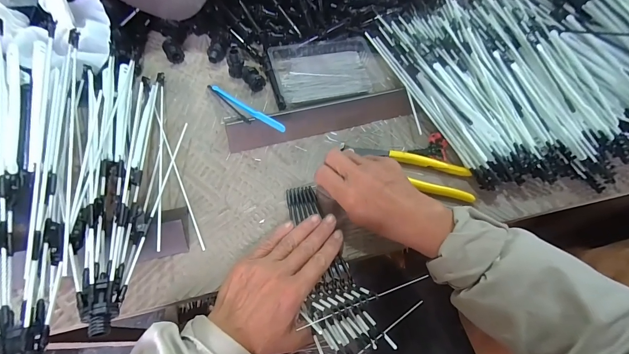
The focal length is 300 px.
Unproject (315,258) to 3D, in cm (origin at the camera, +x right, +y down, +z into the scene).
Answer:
(0.0, 7.9, 29.3)

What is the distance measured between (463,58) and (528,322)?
0.332 metres

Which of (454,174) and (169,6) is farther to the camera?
(169,6)

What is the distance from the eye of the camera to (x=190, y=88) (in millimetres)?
420

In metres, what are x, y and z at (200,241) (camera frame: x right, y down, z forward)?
(-0.118, 0.067, 0.311)

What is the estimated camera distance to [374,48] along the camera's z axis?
0.442m

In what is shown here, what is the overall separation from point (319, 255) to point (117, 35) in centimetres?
41.0

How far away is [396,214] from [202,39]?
0.398m

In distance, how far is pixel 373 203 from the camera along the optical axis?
0.287 metres

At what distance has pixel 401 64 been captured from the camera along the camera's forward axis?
43.2cm

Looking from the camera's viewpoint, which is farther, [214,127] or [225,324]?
[214,127]

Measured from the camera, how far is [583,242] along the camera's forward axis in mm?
842

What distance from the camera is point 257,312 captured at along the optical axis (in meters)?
0.256

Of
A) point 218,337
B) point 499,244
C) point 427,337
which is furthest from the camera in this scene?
point 427,337

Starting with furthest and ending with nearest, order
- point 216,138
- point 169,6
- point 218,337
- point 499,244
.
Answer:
1. point 169,6
2. point 216,138
3. point 499,244
4. point 218,337

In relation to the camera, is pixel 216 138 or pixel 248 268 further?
pixel 216 138

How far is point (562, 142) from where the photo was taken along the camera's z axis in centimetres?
37.1

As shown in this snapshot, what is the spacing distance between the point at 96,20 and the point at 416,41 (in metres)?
0.446

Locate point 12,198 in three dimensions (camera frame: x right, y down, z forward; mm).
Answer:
(-240, 17, 237)

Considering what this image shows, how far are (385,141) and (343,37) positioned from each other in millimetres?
179

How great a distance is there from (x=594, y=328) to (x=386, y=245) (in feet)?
0.552

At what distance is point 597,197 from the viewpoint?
0.391 metres

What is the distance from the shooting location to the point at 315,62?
1.494ft
